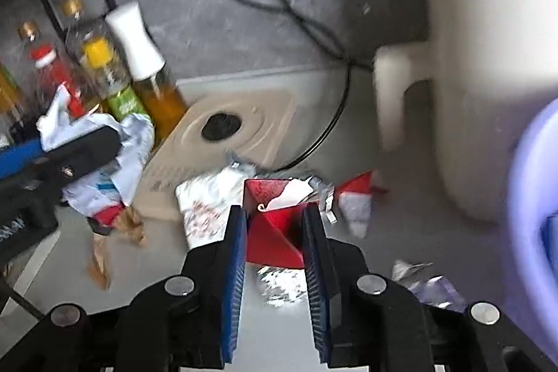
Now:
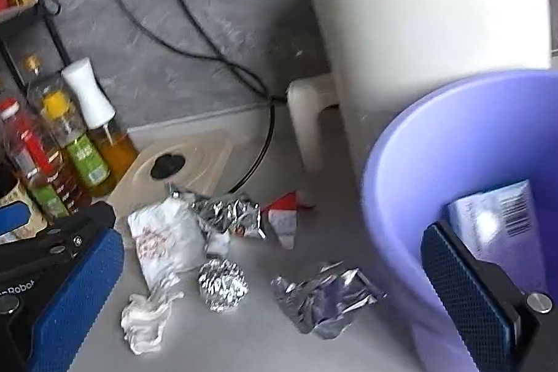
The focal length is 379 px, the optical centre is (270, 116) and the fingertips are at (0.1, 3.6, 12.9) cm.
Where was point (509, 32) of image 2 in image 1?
out of view
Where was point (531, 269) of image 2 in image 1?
out of view
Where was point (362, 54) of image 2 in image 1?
[477, 28]
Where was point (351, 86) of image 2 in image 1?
[460, 63]
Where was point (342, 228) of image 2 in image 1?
[418, 220]
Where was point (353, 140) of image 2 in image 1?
[445, 124]
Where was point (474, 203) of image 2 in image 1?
out of view
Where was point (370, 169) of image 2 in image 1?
[515, 172]
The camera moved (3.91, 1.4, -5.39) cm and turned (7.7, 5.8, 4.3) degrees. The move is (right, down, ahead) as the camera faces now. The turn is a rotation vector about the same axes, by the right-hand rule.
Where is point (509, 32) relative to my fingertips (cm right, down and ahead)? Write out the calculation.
Same point in image 1: out of view, so can't triangulate
Estimated depth ≈ 22.4 cm
Right of the camera ≈ 16.9 cm
Down from the camera ≈ -6.0 cm
Offset = (right, down, depth) − fingertips = (16.9, -6.0, 22.4) − (0.1, 3.6, 12.9) = (16.8, -9.6, 9.5) cm
Between the fingers? no
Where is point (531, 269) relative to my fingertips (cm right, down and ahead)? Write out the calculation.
Same point in image 1: out of view, so can't triangulate
Estimated depth ≈ 20.5 cm
Right of the camera ≈ 18.5 cm
Down from the camera ≈ 10.8 cm
Offset = (right, down, depth) − fingertips = (18.5, 10.8, 20.5) − (0.1, 3.6, 12.9) = (18.4, 7.2, 7.6) cm
Between the fingers? no
